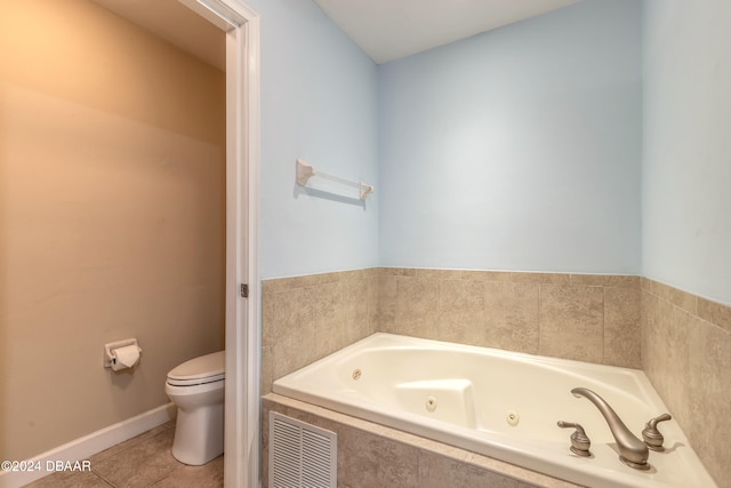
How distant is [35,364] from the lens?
1526 millimetres

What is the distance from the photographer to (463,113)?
6.35 feet

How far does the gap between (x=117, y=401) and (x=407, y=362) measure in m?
1.74

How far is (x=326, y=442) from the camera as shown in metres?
1.15

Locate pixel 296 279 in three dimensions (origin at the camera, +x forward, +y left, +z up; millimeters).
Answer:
(1512, 341, -175)

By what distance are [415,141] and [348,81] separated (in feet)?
1.89

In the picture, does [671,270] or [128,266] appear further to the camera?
[128,266]

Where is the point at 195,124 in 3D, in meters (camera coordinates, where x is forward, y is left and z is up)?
(2.25, 1.25, 0.88)

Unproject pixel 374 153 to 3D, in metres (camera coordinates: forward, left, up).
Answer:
(2.20, -0.06, 0.65)

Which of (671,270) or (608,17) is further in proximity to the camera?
(608,17)

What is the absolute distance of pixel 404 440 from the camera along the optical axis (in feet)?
3.34

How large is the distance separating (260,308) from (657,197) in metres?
1.75

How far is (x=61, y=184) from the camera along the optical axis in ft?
5.31

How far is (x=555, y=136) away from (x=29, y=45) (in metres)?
2.74

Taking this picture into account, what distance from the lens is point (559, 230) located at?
1.68 metres

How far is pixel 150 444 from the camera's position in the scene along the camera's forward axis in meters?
1.80

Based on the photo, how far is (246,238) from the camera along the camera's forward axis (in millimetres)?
1301

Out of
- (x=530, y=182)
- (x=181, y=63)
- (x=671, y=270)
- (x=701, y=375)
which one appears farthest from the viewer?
(x=181, y=63)

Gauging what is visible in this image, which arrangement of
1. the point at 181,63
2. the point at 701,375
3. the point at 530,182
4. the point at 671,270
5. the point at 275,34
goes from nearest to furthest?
the point at 701,375 → the point at 671,270 → the point at 275,34 → the point at 530,182 → the point at 181,63

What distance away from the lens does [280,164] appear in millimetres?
1449

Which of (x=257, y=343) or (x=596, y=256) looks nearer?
(x=257, y=343)

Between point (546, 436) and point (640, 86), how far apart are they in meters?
1.76

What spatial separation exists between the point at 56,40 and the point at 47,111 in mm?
384
